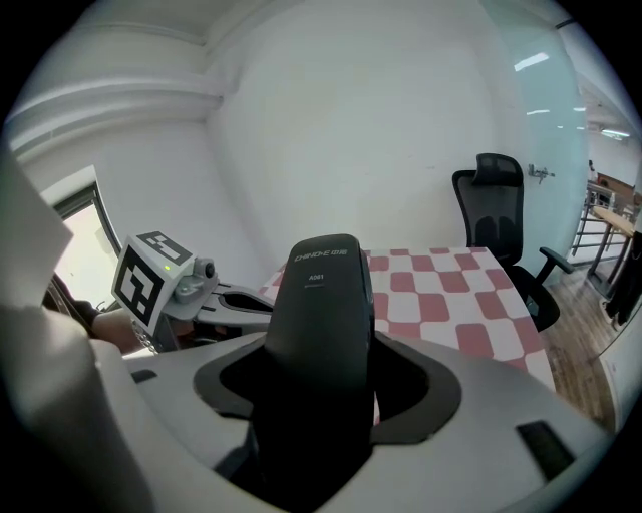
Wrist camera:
<question>Is the distance from the camera to point column 377, row 165 greater than the distance to the desk telephone located at column 322, row 292?</question>
<answer>yes</answer>
<question>i need the depth for point column 240, row 207
In centimetres, please.</question>
<answer>136.3</answer>
<question>Give me the depth of point column 330, row 312. In centimetres, please.</question>
<answer>8.1</answer>
<question>Please determine how far apart point column 377, row 165 and the desk telephone located at column 322, row 292 are. In centimetres, please.</question>
<answer>100.1</answer>
<question>How far does point column 385, row 255 sit from point column 215, row 362, in centimetres?</question>
<answer>53.9</answer>
<question>In terms of depth, which comes first from the camera: point column 215, row 362 or point column 332, row 245?</question>
<answer>point column 215, row 362</answer>
